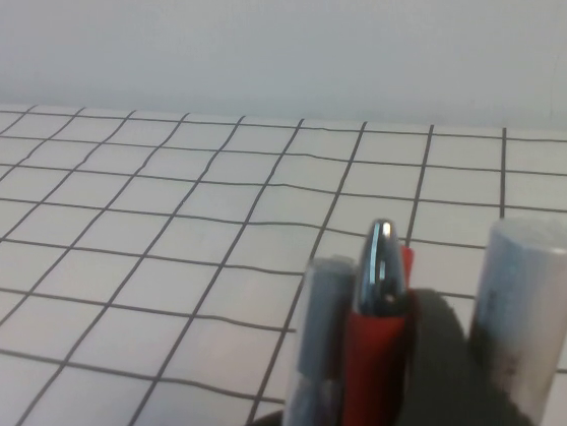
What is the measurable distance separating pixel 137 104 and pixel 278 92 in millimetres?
139

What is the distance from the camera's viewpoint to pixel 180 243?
1.239ft

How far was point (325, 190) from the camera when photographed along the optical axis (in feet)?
1.342

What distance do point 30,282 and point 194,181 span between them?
0.431 feet

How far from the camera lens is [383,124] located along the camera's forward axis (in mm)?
479

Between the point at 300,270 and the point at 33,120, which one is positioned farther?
the point at 33,120

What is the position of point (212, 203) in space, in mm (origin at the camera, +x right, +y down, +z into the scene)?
(-48, -6, 413)

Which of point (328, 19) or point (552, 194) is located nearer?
point (552, 194)

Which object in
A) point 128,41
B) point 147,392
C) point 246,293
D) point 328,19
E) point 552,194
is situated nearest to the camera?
point 147,392

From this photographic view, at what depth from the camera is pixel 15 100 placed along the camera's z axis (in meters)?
0.599

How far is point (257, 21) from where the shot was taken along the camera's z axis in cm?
46.9

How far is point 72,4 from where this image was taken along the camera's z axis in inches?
20.13

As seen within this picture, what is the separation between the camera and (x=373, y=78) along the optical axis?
0.466 m

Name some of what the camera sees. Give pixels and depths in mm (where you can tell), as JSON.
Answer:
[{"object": "grey pen", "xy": [321, 341]}, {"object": "pale marker", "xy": [526, 310], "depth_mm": 100}]

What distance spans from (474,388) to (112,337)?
26.3 centimetres

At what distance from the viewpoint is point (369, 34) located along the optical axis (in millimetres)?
447

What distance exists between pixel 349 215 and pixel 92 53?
0.960 feet

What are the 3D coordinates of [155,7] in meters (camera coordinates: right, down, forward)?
(-0.101, -0.163, 0.489)
